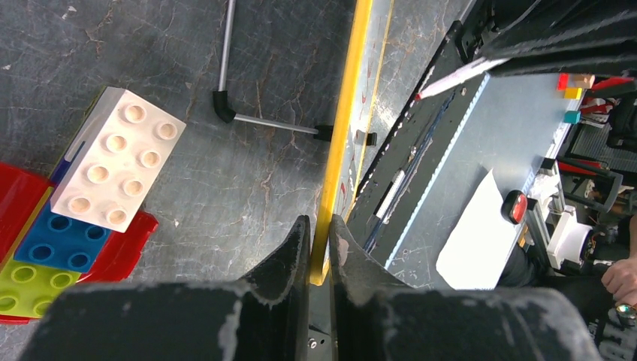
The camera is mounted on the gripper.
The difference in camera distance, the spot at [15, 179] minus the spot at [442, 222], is -355 millimeters.
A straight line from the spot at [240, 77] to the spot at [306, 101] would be 69 millimeters long.
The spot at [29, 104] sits 184 millimeters from the camera.
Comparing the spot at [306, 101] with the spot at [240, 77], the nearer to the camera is the spot at [240, 77].
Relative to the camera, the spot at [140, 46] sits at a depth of 212 millimeters.
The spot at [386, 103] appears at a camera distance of 377 millimeters.
